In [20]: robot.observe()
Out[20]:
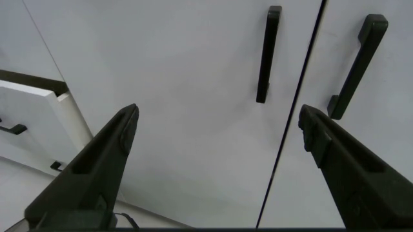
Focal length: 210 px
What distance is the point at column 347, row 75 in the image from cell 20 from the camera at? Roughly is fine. 217 millimetres
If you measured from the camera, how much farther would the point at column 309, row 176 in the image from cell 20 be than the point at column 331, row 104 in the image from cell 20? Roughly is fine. 90 millimetres
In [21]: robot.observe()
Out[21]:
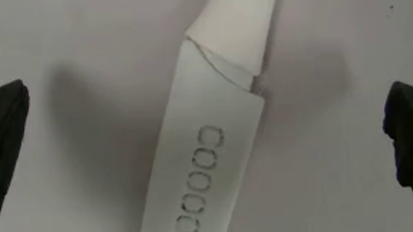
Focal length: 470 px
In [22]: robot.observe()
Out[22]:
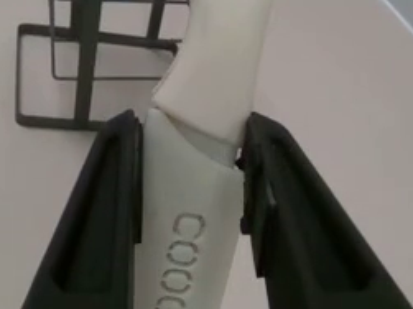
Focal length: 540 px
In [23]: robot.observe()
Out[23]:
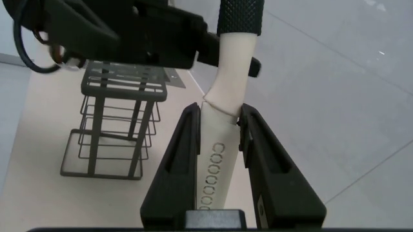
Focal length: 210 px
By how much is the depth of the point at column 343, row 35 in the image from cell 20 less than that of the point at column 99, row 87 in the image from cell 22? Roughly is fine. 216 millimetres
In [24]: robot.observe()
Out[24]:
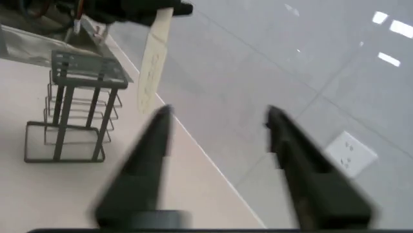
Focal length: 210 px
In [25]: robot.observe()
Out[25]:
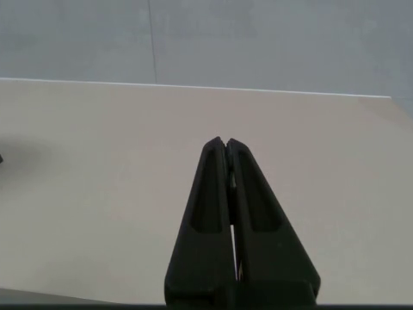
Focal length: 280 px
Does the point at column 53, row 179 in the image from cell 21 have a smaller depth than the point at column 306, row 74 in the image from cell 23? yes
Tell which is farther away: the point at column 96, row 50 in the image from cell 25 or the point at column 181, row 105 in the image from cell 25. the point at column 96, row 50 in the image from cell 25
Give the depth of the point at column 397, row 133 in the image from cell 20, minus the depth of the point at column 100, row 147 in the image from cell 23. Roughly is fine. -189 millimetres
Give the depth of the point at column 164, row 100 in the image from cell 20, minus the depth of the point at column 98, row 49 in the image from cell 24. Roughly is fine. -729 millimetres
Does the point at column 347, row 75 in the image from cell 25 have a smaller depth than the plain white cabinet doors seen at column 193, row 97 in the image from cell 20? no
